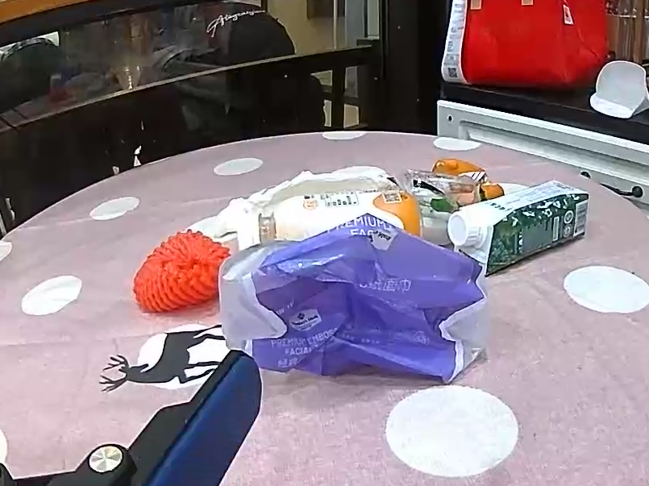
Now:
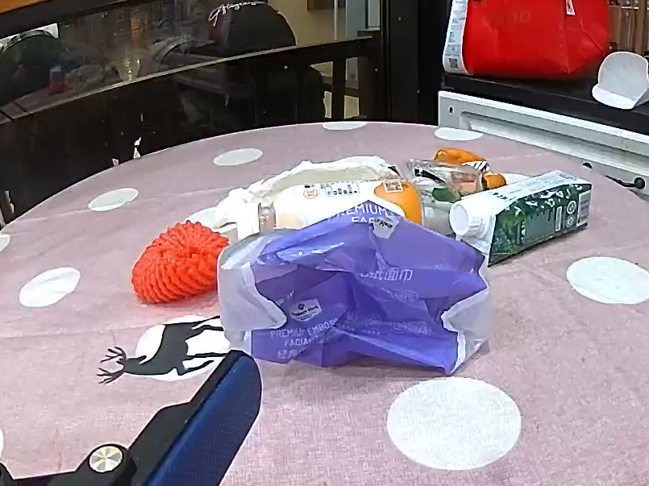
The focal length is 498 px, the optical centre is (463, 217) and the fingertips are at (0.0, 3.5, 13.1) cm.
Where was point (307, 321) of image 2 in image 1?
[307, 330]
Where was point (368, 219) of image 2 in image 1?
[367, 231]
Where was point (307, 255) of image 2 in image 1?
[307, 266]
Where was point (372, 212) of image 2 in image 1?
[371, 224]
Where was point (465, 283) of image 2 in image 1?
[463, 293]
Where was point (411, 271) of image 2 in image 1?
[409, 281]
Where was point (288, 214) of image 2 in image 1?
[288, 225]
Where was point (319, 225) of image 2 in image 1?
[319, 237]
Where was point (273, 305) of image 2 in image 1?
[274, 315]
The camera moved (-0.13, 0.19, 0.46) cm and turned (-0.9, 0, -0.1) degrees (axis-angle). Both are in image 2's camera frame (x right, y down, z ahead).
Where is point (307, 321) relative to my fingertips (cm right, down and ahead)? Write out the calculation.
In image 1: (307, 330)
Lens distortion: small
With the camera's turn undone = (307, 330) rotated by (0.9, 0, 0.1) degrees = (307, 322)
Shift in y = 322 - 321 = 1 px, too small to triangulate
Depth ≈ 26.1 cm
Right of the camera ≈ -8.6 cm
Down from the camera ≈ 5.7 cm
From the fingertips = (right, down, depth) - fingertips = (-8.6, 5.7, 26.1) - (0.0, 3.5, 13.1) = (-8.6, 2.2, 13.0) cm
Is that point where the fingertips would close? no
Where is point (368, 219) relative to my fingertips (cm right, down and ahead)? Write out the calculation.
In image 1: (367, 231)
Lens distortion: small
With the camera's turn undone = (367, 231) rotated by (0.9, 0, 0.1) degrees = (367, 223)
Shift in y = 223 - 219 = 4 px, too small to triangulate
Depth ≈ 23.7 cm
Right of the camera = (x - centre x) · depth / focal length = (368 - 463) · 23.7 / 498 = -4.5 cm
Down from the camera = (y - centre y) · depth / focal length = (219 - 217) · 23.7 / 498 = 0.1 cm
From the fingertips = (right, down, depth) - fingertips = (-4.5, 0.1, 23.7) - (0.0, 3.5, 13.1) = (-4.5, -3.4, 10.6) cm
Is that point where the fingertips would close? no
